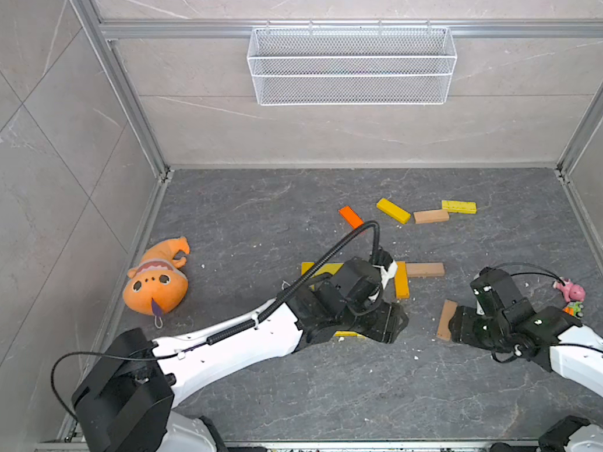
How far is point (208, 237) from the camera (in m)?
1.082
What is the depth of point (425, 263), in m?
1.030
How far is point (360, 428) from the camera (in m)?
0.801
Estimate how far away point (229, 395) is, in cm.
83.6
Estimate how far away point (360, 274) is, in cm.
60.9
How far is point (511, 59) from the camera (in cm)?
101.1
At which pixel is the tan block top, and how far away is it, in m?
(423, 216), 1.113 m
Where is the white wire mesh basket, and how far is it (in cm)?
(395, 74), 95.2 cm
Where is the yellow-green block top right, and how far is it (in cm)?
(450, 205), 112.8 cm
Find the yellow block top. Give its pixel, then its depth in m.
(394, 211), 1.120 m
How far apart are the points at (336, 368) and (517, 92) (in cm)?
80.1
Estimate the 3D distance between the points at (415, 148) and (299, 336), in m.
0.783
